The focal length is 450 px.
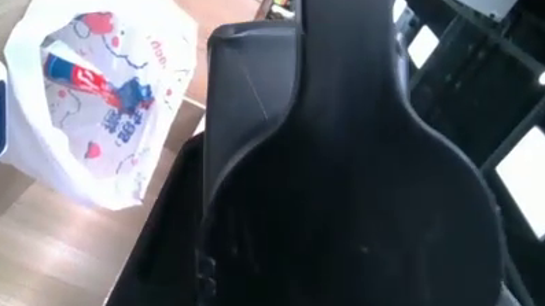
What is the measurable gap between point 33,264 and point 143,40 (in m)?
0.40

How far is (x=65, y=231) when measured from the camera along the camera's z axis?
770 mm

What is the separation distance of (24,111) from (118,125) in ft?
0.52

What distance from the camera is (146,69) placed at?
640 millimetres

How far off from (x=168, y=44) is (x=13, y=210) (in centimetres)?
42.0

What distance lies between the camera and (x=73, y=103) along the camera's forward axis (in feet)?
2.20

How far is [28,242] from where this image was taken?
2.358 feet

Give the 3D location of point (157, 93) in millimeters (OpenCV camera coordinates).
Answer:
(-164, -83, 634)

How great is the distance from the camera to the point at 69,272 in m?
0.71

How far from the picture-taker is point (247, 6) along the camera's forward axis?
0.95 m

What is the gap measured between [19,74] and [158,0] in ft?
0.61

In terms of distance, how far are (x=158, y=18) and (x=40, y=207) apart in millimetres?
435

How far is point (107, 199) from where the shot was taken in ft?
2.13

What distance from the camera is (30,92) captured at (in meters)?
0.52

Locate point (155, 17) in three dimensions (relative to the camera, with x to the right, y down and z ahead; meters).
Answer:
(-0.151, -0.175, 0.580)

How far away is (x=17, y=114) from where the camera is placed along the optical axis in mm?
523

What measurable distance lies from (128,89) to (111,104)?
3.7 cm

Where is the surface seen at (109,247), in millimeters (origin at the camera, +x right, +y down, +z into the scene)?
(-297, 172, 795)
